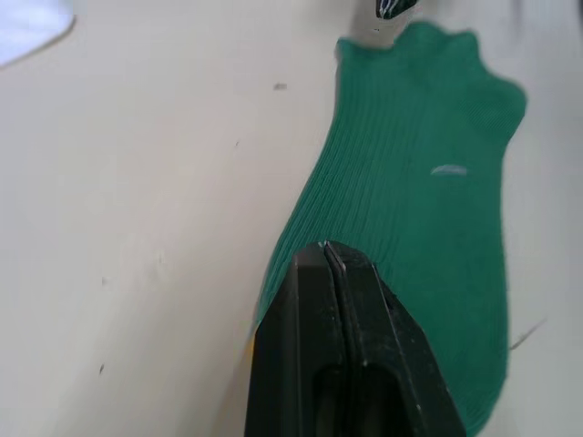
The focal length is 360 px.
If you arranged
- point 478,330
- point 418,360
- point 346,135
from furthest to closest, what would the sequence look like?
point 346,135
point 478,330
point 418,360

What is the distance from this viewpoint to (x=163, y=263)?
0.130 meters

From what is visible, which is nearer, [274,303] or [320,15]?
[274,303]

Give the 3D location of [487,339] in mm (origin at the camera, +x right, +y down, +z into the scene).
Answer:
(64, 40, 117)

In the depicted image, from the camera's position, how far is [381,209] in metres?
0.140

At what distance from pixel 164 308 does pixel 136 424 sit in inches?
1.34

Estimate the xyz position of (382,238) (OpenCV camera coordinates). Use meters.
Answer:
(0.033, 0.008, 0.132)

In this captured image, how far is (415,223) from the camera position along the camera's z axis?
0.137m

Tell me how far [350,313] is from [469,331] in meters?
0.075

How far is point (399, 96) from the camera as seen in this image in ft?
0.594

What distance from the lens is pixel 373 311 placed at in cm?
6.4

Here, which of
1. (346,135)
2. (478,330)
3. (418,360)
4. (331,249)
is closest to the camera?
(418,360)

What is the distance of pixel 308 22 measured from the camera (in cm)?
22.4

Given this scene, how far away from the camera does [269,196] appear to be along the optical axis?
5.80 inches

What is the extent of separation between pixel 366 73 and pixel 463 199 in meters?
0.088

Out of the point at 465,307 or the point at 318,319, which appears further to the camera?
the point at 465,307

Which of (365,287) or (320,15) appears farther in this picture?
(320,15)

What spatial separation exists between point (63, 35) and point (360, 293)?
0.770ft

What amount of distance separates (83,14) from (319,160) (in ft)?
0.609

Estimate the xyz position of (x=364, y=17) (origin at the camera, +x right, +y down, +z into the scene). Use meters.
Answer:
(0.048, -0.127, 0.230)

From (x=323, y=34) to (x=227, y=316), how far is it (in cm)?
17.8

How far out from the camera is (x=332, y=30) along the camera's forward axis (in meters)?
0.220

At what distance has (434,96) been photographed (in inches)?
7.15
